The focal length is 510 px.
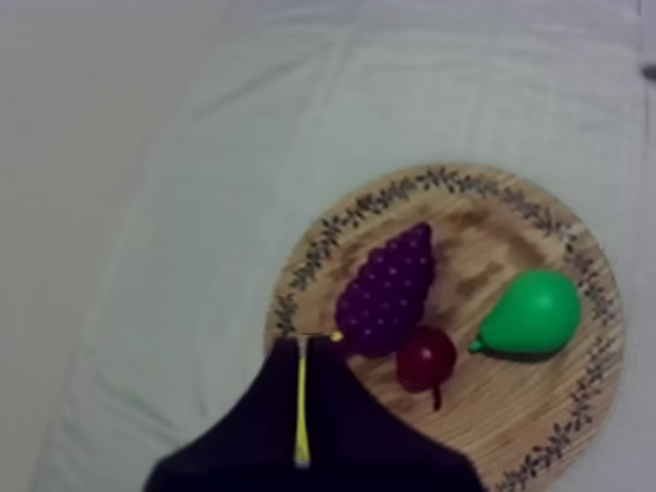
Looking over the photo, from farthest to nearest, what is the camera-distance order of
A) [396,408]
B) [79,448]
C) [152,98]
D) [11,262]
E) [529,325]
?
1. [152,98]
2. [79,448]
3. [11,262]
4. [396,408]
5. [529,325]

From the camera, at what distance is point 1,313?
46.8 centimetres

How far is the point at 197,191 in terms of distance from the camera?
586 mm

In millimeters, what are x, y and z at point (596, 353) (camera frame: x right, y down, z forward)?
(229, 90, 379)

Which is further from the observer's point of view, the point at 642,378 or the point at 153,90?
the point at 153,90

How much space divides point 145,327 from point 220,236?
0.136 metres

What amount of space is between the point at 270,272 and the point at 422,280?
167mm

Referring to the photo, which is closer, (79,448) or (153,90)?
(79,448)

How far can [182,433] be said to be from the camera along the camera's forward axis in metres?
0.487

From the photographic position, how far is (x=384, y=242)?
0.442 m

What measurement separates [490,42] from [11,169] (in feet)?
1.785

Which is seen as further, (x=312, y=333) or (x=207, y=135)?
(x=207, y=135)

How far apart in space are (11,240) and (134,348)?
7.39 inches

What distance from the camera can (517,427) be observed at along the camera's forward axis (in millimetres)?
387

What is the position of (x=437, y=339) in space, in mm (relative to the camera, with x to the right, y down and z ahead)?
(89, 75, 399)

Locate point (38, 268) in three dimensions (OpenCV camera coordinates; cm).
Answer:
(-32.5, 2.6, 50.5)

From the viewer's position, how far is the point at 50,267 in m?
0.519

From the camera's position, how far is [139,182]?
61.8 centimetres

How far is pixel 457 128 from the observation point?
0.503 metres

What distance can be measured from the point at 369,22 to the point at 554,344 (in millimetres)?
439

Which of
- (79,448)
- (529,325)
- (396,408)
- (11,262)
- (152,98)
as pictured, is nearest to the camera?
(529,325)

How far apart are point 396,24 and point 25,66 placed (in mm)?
431

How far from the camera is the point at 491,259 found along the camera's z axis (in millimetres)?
445
